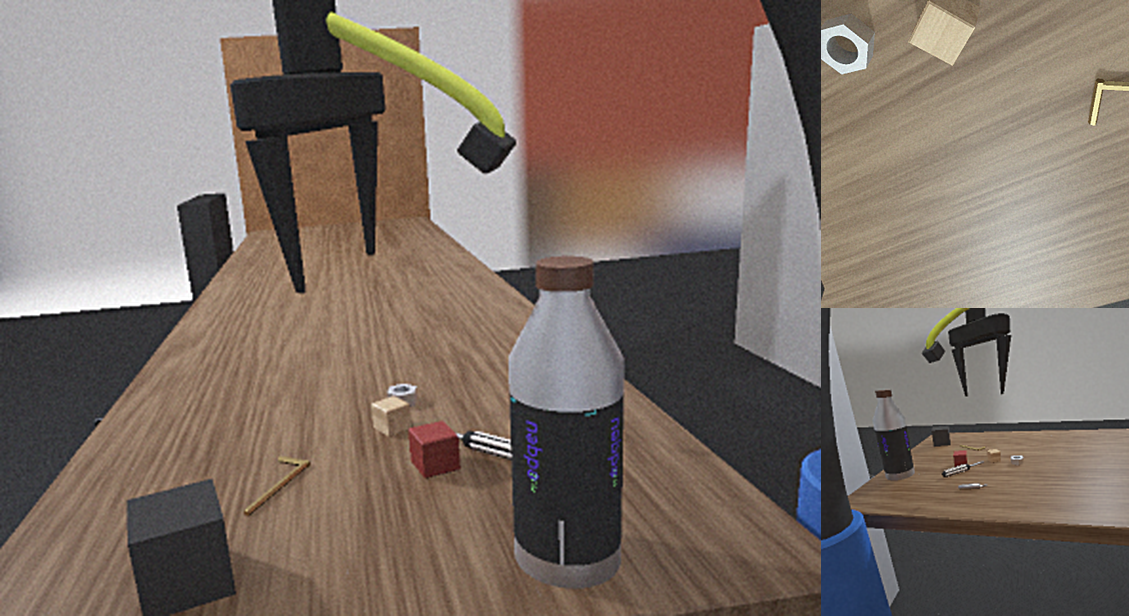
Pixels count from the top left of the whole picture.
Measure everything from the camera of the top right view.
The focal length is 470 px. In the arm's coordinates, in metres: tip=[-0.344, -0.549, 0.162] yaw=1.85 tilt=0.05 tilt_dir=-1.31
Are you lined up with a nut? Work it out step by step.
Nut: pixel (838, 53)
Where the gripper would land: (1019, 44)
Error right in the image ≈ -0.097 m
Error up in the image ≈ -0.004 m
Image right, in the arm's axes = (cos(yaw), sin(yaw)) = (cos(1.85), sin(1.85)) = (-0.276, 0.961)
Image up, in the arm's axes = (-sin(yaw), cos(yaw)) = (-0.961, -0.276)
Move = error right × image right + error up × image up = -0.097 × (-0.276, 0.961) + (-0.004) × (-0.961, -0.276) = (0.031, -0.092) m
New position = tip + move = (-0.344, -0.549) + (0.031, -0.092) = (-0.313, -0.641) m
Distance to move = √(0.031² + (-0.092)²) = 0.097 m
Lined up (within 0.02 m)? 0.097 ≥ 0.02, so no
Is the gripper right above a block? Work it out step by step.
Block: pixel (945, 27)
Where the gripper would land: (1019, 44)
Error right in the image ≈ -0.035 m
Error up in the image ≈ 0.020 m
Image right, in the arm's axes = (cos(yaw), sin(yaw)) = (cos(1.85), sin(1.85)) = (-0.276, 0.961)
Image up, in the arm's axes = (-sin(yaw), cos(yaw)) = (-0.961, -0.276)
Move = error right × image right + error up × image up = -0.035 × (-0.276, 0.961) + 0.020 × (-0.961, -0.276) = (-0.010, -0.039) m
New position = tip + move = (-0.344, -0.549) + (-0.010, -0.039) = (-0.354, -0.588) m
Distance to move = √((-0.010)² + (-0.039)²) = 0.040 m
Lined up (within 0.02 m)? 0.040 ≥ 0.02, so no
